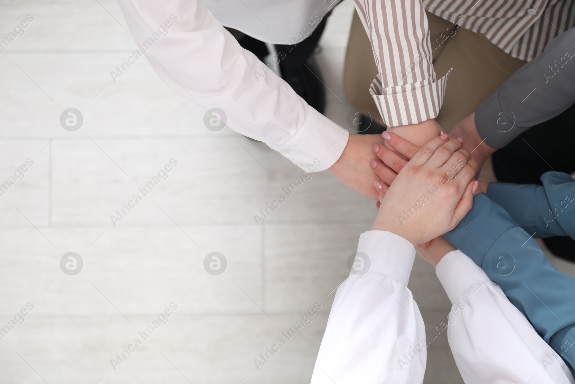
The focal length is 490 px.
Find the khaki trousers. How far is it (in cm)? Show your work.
Pixel: (447, 53)
Edge pixels: (344, 69), (520, 67)
Size in the image = √((520 - 344)² + (69 - 67)²) = 176 px
Physical size ≈ 32.8 cm
Depth = focal length · physical size / size in the image = 490 · 32.8 / 176 = 91.3 cm
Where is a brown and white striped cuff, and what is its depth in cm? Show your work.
Pixel: (409, 100)
Edge pixels: (376, 105), (444, 94)
Size in the image = √((444 - 376)² + (105 - 94)²) = 69 px
Physical size ≈ 10.6 cm
Depth = focal length · physical size / size in the image = 490 · 10.6 / 69 = 75.3 cm
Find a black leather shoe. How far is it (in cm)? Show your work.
Pixel: (306, 83)
Edge pixels: (281, 61), (325, 110)
Size in the image = √((325 - 281)² + (110 - 61)²) = 66 px
Physical size ≈ 14.8 cm
Depth = focal length · physical size / size in the image = 490 · 14.8 / 66 = 109.9 cm
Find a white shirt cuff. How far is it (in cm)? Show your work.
Pixel: (315, 143)
Edge pixels: (287, 158), (344, 129)
Size in the image = √((344 - 287)² + (158 - 129)²) = 64 px
Physical size ≈ 9.8 cm
Depth = focal length · physical size / size in the image = 490 · 9.8 / 64 = 75.0 cm
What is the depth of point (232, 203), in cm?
107.9
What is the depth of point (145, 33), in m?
0.622
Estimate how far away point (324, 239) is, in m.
1.060
